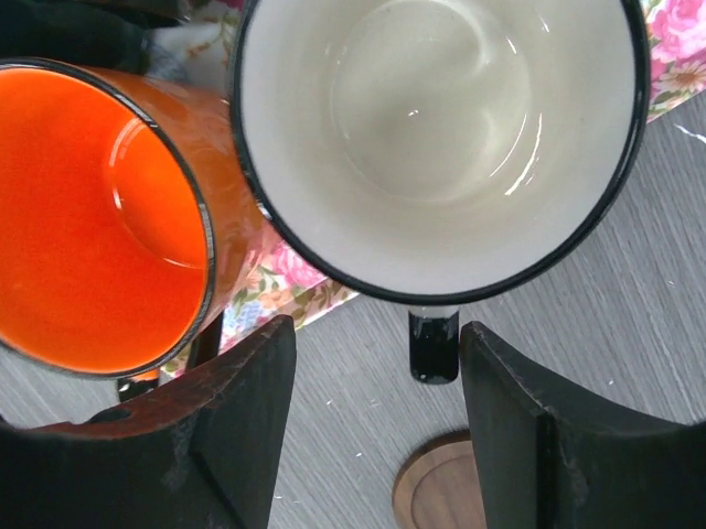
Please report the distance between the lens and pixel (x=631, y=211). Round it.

About 19 cm.

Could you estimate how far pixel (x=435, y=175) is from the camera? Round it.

It's 12 cm away.

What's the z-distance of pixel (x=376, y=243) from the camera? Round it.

11 cm or so.

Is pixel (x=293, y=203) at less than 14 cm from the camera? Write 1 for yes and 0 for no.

1

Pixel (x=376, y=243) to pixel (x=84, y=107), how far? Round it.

It's about 12 cm.

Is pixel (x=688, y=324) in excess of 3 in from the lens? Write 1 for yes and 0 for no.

1

